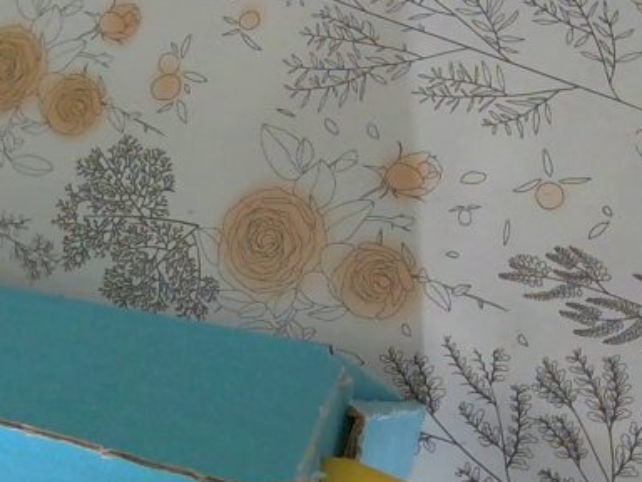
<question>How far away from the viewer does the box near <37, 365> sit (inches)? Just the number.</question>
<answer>3.9</answer>
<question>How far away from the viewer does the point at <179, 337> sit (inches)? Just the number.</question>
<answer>4.1</answer>
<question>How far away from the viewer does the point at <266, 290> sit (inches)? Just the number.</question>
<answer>9.3</answer>
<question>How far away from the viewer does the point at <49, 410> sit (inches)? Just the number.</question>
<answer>3.5</answer>
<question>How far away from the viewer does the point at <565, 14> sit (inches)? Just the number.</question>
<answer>9.0</answer>
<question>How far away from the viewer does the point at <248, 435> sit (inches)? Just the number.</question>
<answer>3.3</answer>
